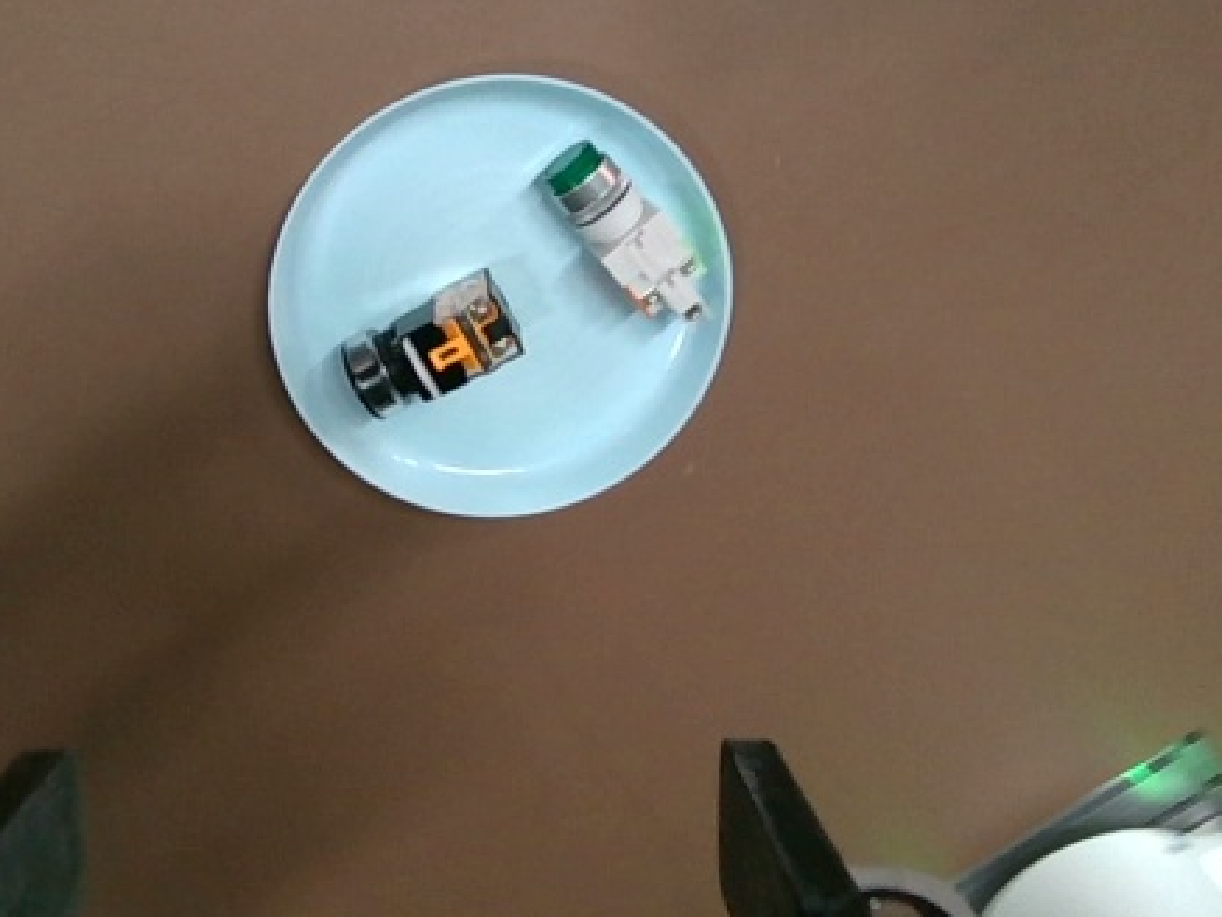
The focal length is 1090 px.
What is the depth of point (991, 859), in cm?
59.0
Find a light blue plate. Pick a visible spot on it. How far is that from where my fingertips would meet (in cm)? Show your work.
Where the fingertips would meet: at (409, 766), depth ≈ 16.4 cm
Light blue plate: at (426, 199), depth ≈ 42.7 cm
Ahead = object depth - fingertip depth = 42.7 - 16.4 = 26.3 cm
Right of the fingertips ≈ -1.0 cm
Down from the fingertips ≈ -12.4 cm
Straight-line distance = √(ahead² + right² + down²) = √(26.3² + (-1.0)² + (-12.4)²) = 29.1 cm
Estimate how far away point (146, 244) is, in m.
0.42
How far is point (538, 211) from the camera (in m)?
0.43
